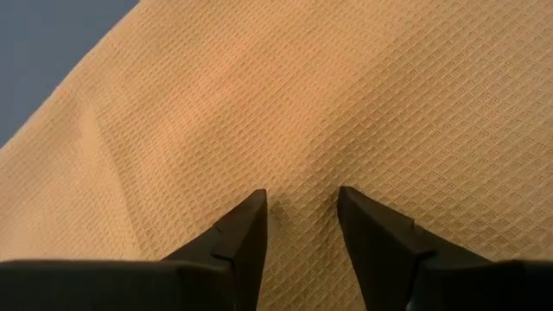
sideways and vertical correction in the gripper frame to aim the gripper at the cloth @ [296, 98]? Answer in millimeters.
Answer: 2 to the left, 38 up
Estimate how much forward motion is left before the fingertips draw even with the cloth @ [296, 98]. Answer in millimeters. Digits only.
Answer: 28
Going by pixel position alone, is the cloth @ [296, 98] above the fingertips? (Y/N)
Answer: Y
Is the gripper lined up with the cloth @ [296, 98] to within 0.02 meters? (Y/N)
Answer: N
